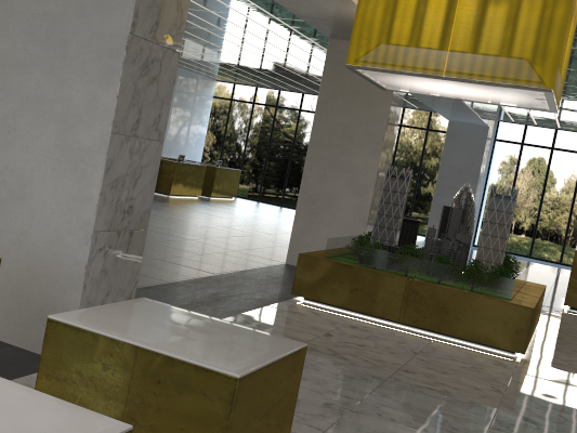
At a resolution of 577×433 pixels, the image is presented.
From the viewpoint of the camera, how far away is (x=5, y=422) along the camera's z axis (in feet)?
12.0

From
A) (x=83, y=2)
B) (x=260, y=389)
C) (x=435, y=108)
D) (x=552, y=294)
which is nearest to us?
(x=260, y=389)

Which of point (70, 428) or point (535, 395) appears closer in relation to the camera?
point (70, 428)

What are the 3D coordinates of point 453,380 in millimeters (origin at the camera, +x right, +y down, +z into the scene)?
(1970, 2085, 13192)

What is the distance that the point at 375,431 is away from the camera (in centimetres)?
965

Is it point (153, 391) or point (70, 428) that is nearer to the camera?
point (70, 428)

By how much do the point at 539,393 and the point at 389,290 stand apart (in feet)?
11.4

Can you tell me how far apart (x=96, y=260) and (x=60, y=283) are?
0.44m

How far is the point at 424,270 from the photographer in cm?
1689

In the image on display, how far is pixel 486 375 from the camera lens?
46.5 feet

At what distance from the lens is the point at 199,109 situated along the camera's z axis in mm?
48615

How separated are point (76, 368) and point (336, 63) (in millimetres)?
17548

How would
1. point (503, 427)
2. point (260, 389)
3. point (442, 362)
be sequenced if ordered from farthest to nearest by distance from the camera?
point (442, 362) > point (503, 427) > point (260, 389)

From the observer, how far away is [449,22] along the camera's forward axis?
16059 mm

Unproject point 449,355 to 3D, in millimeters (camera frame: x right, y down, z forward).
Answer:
(2217, 2024, 15087)

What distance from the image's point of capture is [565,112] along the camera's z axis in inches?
1480

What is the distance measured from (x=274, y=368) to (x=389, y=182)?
1310 centimetres

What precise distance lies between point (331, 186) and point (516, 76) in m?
7.35

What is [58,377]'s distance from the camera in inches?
228

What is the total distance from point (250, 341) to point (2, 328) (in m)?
3.88

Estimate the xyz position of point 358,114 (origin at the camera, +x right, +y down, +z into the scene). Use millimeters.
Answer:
(1520, -2346, 22420)

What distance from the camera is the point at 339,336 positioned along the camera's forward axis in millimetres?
14544
